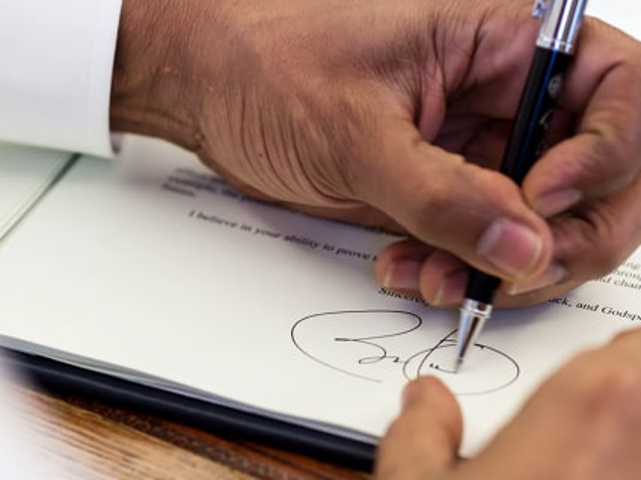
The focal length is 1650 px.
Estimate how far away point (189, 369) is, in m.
0.512
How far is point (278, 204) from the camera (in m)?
0.602
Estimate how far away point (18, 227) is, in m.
0.578
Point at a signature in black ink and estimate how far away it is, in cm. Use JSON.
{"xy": [398, 350], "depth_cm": 52.8}
